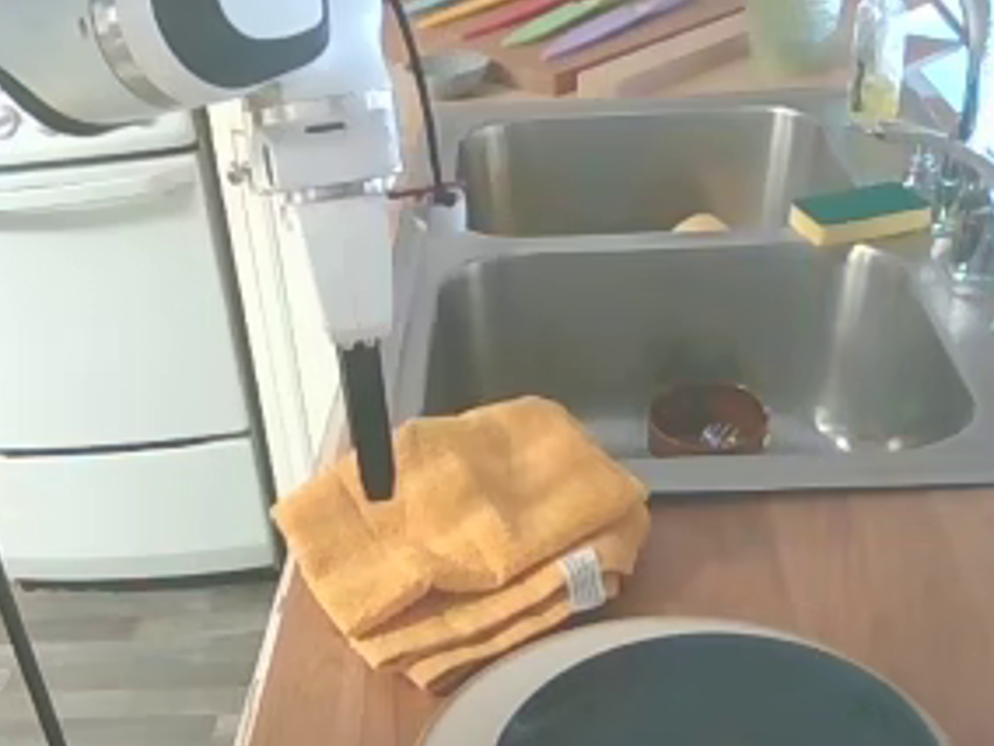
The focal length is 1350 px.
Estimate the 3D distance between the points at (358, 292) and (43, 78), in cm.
20.5
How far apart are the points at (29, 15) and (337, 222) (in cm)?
19.6
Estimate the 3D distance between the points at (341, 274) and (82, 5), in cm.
18.6
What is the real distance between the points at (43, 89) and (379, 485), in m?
0.283
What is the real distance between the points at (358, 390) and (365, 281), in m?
0.076
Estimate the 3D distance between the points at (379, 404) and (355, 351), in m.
0.035
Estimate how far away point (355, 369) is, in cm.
75.1
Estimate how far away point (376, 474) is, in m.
0.778
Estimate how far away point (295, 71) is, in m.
0.699
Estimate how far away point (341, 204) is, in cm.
70.1
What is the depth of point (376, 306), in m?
0.703
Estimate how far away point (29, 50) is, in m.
0.712
